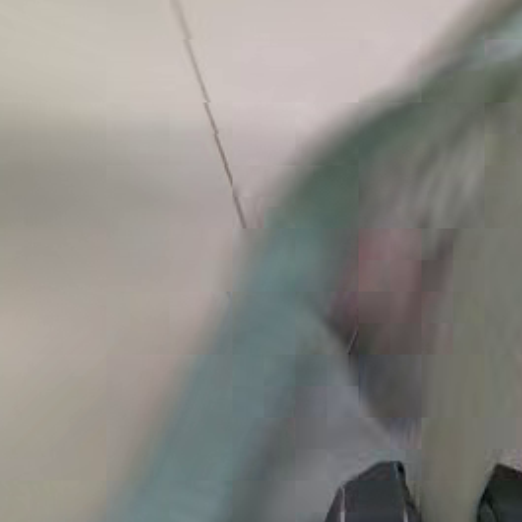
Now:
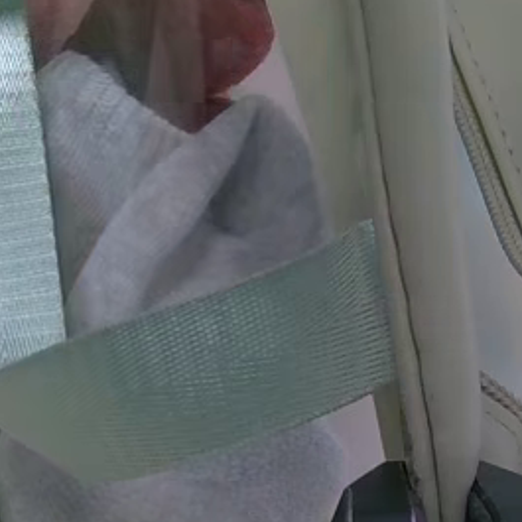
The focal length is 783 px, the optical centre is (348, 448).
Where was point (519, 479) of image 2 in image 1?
on the gripper
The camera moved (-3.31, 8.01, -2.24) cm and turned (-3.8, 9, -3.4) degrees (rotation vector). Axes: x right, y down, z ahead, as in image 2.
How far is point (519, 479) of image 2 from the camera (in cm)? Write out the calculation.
In image 1: it moves with the camera, so can't triangulate
Estimated depth ≈ 8.3 cm
